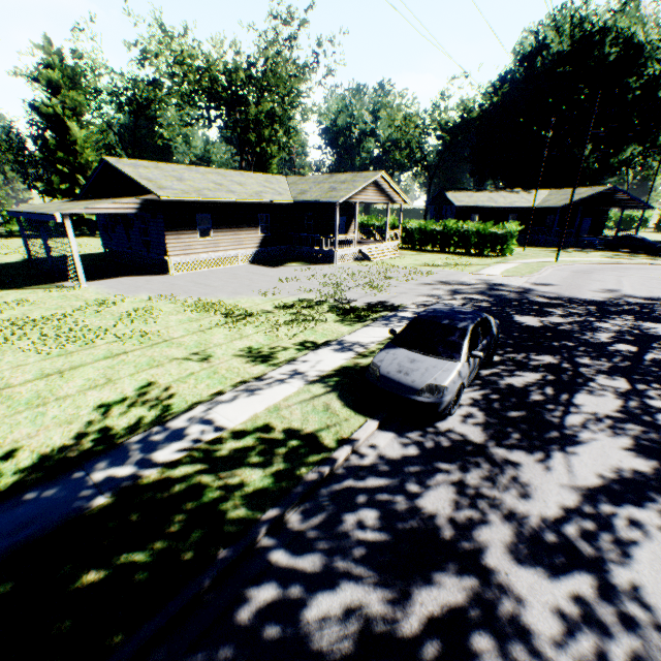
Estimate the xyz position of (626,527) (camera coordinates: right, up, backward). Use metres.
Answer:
(4.09, -2.72, -4.57)

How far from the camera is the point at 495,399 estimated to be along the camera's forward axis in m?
7.61

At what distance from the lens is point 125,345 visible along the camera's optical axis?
10.2m

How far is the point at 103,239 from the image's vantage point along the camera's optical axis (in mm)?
25219

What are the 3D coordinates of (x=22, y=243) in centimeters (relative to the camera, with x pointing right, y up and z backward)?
(-3262, 923, -3497)

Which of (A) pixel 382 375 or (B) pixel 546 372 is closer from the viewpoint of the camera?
(A) pixel 382 375

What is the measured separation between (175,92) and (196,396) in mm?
71448

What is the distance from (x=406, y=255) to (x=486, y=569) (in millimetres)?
28500

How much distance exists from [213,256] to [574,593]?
22.8 m

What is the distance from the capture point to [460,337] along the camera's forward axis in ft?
24.3

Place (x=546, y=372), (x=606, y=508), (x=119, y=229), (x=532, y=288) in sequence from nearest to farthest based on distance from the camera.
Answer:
1. (x=606, y=508)
2. (x=546, y=372)
3. (x=532, y=288)
4. (x=119, y=229)

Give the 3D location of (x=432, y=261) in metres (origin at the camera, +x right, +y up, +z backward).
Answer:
(8.25, 5.57, -26.80)

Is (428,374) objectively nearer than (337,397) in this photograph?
Yes

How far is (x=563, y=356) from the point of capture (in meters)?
9.84

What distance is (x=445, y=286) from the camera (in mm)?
18469

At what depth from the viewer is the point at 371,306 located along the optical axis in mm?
14492

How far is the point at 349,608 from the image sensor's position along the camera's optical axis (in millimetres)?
3598

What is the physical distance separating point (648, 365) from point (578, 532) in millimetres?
7672

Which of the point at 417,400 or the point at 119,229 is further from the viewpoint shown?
the point at 119,229

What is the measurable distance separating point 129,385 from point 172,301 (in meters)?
7.83

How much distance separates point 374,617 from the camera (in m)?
3.53

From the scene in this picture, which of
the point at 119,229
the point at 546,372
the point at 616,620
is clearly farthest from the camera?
the point at 119,229

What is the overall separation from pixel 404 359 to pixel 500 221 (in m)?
43.8
